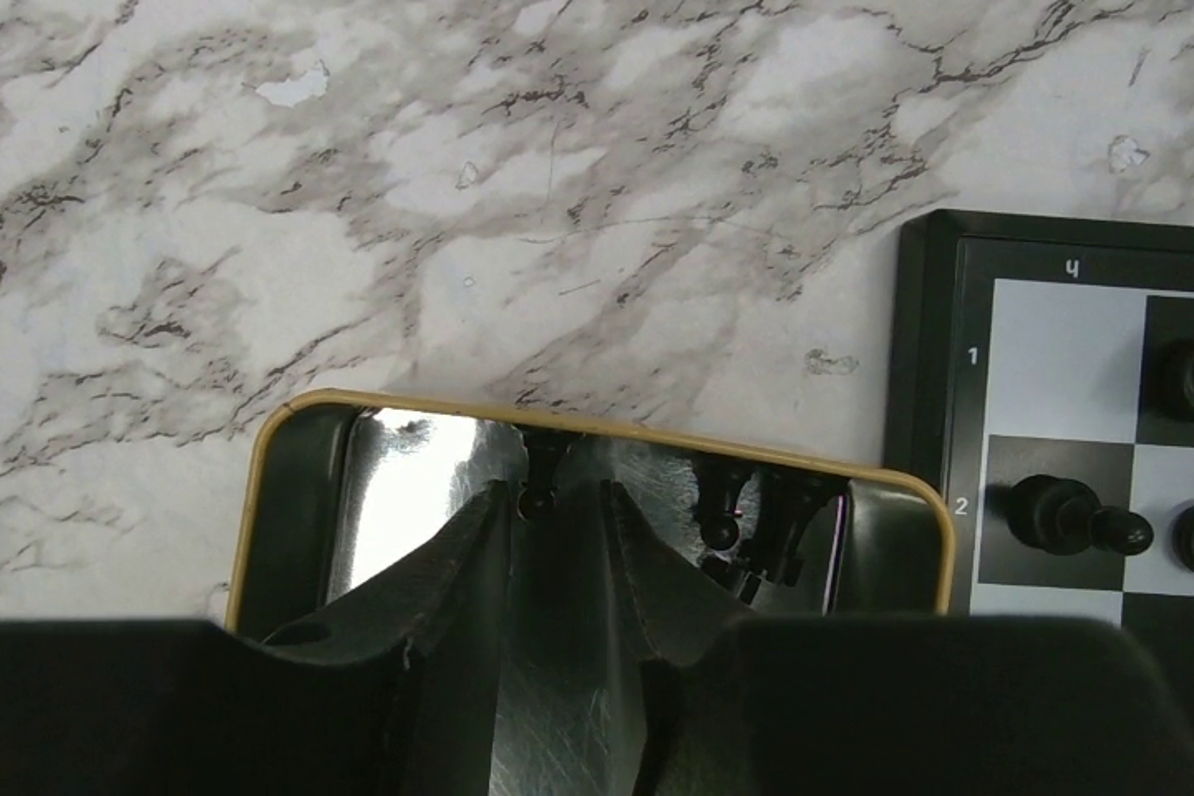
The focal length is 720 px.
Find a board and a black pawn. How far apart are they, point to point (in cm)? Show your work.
Board: at (1043, 302), depth ≈ 15.0 cm
Black pawn: at (1063, 521), depth ≈ 14.3 cm
Gap across the image ≈ 4.5 cm
Depth gap = 15.0 - 14.3 = 0.7 cm
Straight-line distance = sqrt(gap across the image^2 + depth gap^2) = sqrt(4.5^2 + 0.7^2) = 4.6 cm
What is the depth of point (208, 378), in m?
0.163
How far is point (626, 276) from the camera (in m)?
0.165
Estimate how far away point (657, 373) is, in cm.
16.5
